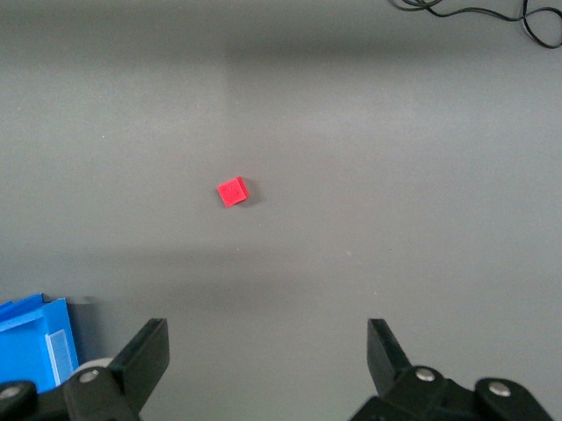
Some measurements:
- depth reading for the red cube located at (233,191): 21.8 in
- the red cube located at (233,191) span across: 1.8 in
